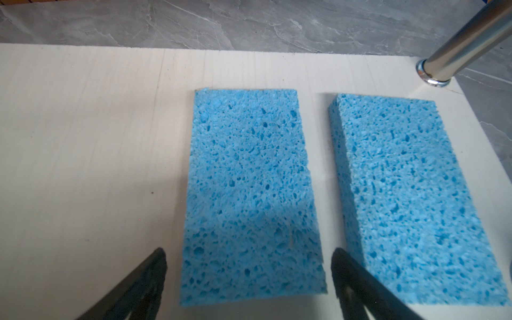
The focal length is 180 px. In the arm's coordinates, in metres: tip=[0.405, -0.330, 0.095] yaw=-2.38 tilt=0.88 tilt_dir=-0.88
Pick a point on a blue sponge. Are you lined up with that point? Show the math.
Blue sponge: pixel (253, 250)
Spot straight below the gripper: (248, 260)
Error right in the picture ≈ 0.003 m
Error up in the picture ≈ 0.004 m
Picture right, in the arm's axes = (cos(yaw), sin(yaw)) = (cos(-2.38), sin(-2.38)) = (-0.724, -0.690)
Picture up, in the arm's axes = (-sin(yaw), cos(yaw)) = (0.690, -0.724)
Move = error right × picture right + error up × picture up = 0.003 × (-0.724, -0.690) + 0.004 × (0.690, -0.724) = (0.001, -0.005) m
Target = tip + move = (0.405, -0.330) + (0.001, -0.005) = (0.406, -0.335) m
Length of the move = √(0.001² + (-0.005)²) = 0.005 m
Lined up (within 0.02 m)? 0.005 < 0.02, so yes
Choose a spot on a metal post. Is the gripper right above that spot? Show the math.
Metal post: pixel (456, 55)
Spot straight below the gripper: (248, 260)
Error right in the picture ≈ 0.168 m
Error up in the picture ≈ 0.137 m
Picture right, in the arm's axes = (cos(yaw), sin(yaw)) = (cos(-2.38), sin(-2.38)) = (-0.724, -0.690)
Picture up, in the arm's axes = (-sin(yaw), cos(yaw)) = (0.690, -0.724)
Move = error right × picture right + error up × picture up = 0.168 × (-0.724, -0.690) + 0.137 × (0.690, -0.724) = (-0.027, -0.215) m
Target = tip + move = (0.405, -0.330) + (-0.027, -0.215) = (0.378, -0.545) m
Length of the move = √((-0.027)² + (-0.215)²) = 0.217 m
Lined up (within 0.02 m)? 0.217 ≥ 0.02, so no
